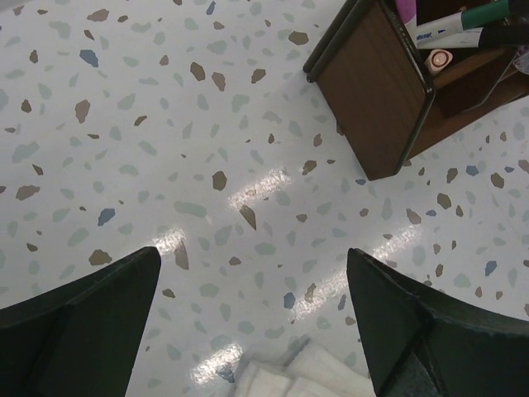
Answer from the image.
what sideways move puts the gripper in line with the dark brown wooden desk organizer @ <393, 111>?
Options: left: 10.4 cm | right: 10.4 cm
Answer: right: 10.4 cm
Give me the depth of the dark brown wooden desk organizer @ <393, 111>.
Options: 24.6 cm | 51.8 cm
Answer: 24.6 cm
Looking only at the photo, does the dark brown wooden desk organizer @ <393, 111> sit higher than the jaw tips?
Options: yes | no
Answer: yes
